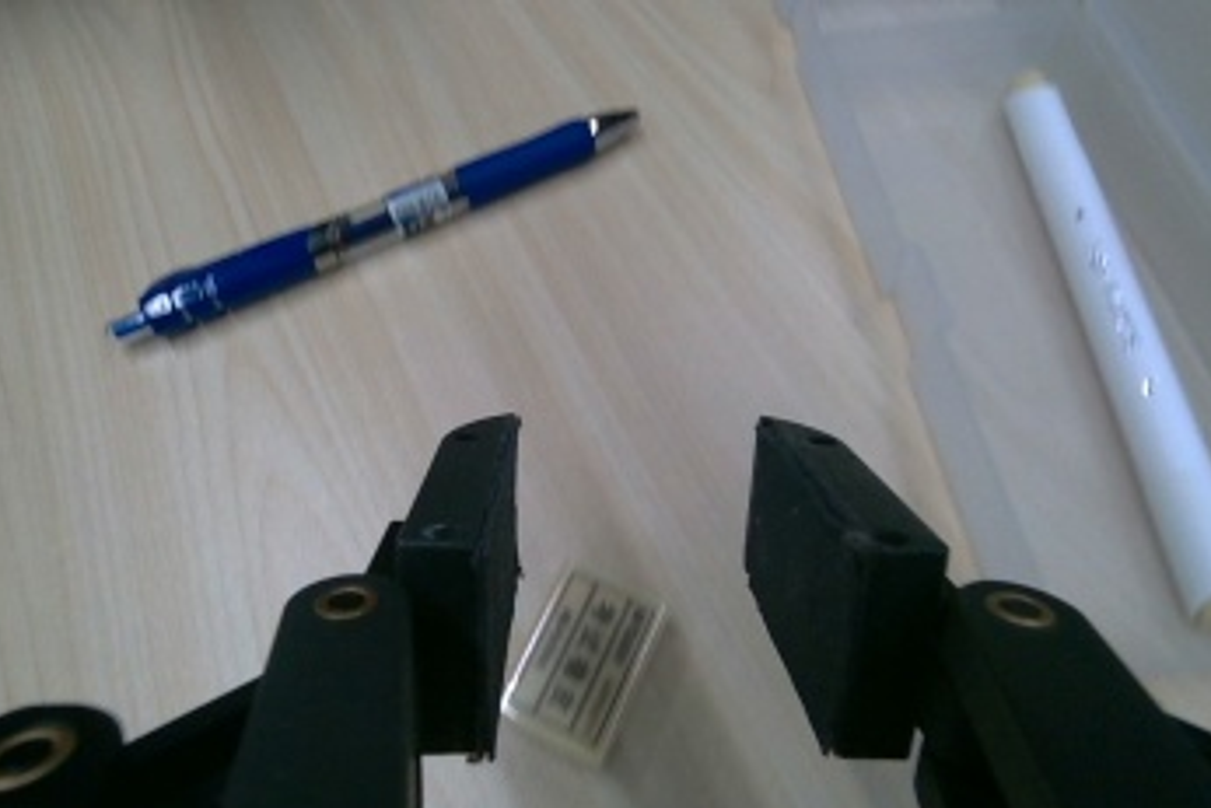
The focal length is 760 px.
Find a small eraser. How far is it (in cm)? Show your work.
Position in the image: (582, 666)
Edges: (550, 738), (618, 585)
Span in the image = sqrt((618 - 550)**2 + (738 - 585)**2) = 167 px
Real span ~ 3.0 cm
Distance from the camera = focal length * real span / span in the image = 760 * 3.0 / 167 = 13.7 cm
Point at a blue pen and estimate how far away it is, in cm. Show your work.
Position in the image: (369, 211)
Edges: (110, 330), (636, 119)
Span in the image = sqrt((636 - 110)**2 + (330 - 119)**2) = 567 px
Real span ~ 14.9 cm
Distance from the camera = focal length * real span / span in the image = 760 * 14.9 / 567 = 20.0 cm
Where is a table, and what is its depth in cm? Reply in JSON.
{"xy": [134, 487], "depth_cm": 17.6}
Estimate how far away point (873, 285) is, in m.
0.190
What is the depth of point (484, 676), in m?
0.075
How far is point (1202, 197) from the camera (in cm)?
19.7
